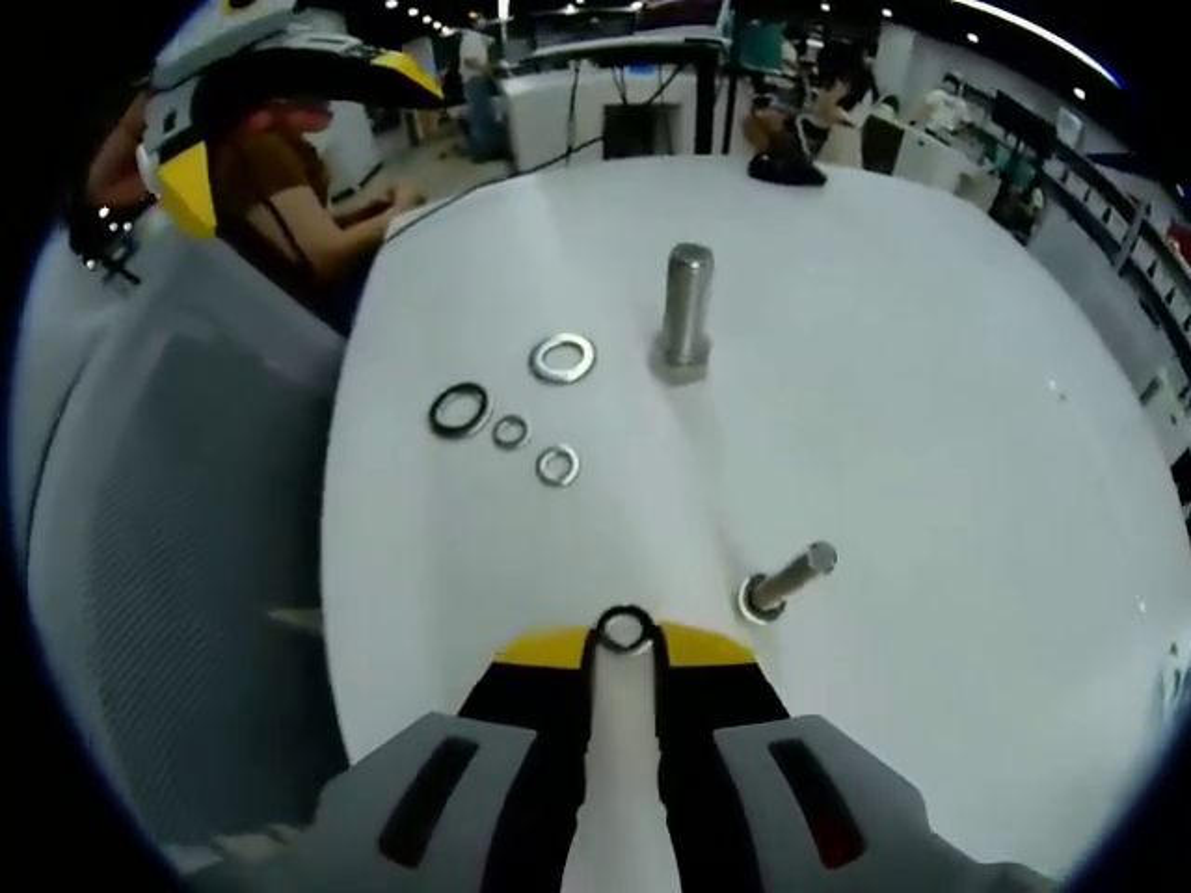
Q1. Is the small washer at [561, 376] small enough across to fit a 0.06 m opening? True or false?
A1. true

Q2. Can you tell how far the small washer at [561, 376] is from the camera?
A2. 0.199 m

